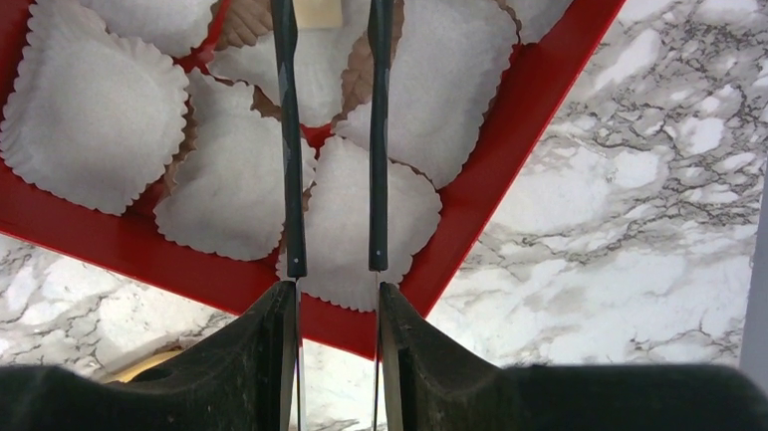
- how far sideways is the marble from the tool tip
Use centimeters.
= right by 16.8
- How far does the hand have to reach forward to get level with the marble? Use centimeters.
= 7.8
